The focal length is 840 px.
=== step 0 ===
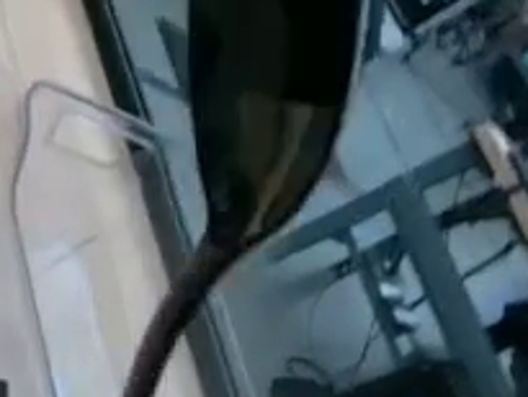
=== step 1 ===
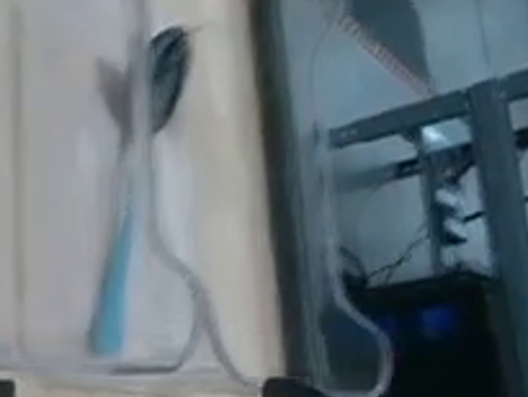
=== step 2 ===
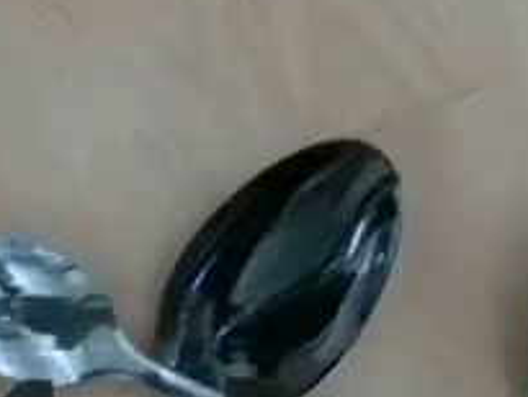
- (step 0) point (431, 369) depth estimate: 2.7 metres
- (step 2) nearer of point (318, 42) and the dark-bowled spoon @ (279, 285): the dark-bowled spoon @ (279, 285)
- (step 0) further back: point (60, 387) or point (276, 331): point (276, 331)
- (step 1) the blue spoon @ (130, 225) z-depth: 0.4 metres
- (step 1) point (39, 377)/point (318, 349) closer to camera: point (39, 377)
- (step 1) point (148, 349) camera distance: 0.4 metres
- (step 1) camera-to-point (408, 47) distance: 3.8 metres
